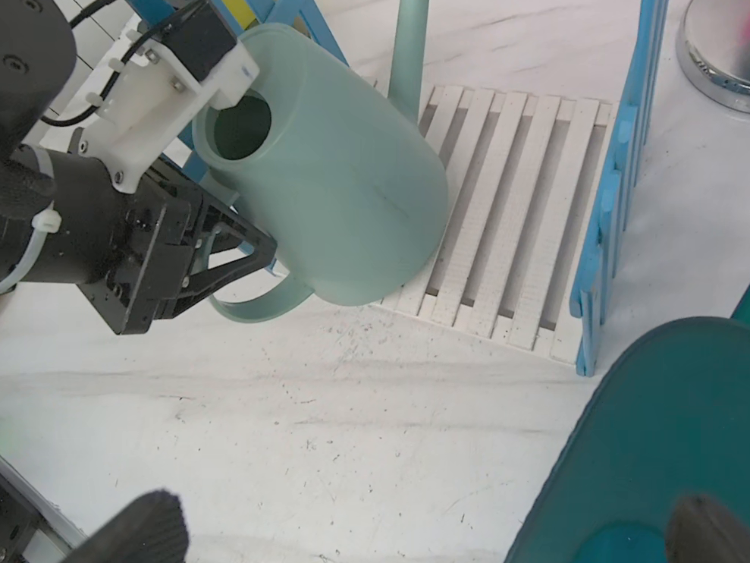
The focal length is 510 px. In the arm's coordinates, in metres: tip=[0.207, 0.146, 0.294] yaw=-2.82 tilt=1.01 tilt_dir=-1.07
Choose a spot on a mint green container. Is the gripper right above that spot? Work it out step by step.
Mint green container: at (332, 168)
Going straight down, the gripper lands at: (509, 532)
Error right in the image ≈ -0.089 m
Error up in the image ≈ 0.169 m
Image right, in the arm's axes = (cos(yaw), sin(yaw)) = (cos(-2.82), sin(-2.82)) = (-0.949, -0.316)
Image up, in the arm's axes = (-sin(yaw), cos(yaw)) = (0.316, -0.949)
Move = error right · image right + error up · image up = -0.089 · (-0.949, -0.316) + 0.169 · (0.316, -0.949) = (0.138, -0.132) m
Goal = tip + move = (0.207, 0.146) + (0.138, -0.132) = (0.345, 0.014) m
Distance to move = √(0.138² + (-0.132)²) = 0.191 m
Lined up (within 0.02 m)? 0.191 ≥ 0.02, so no
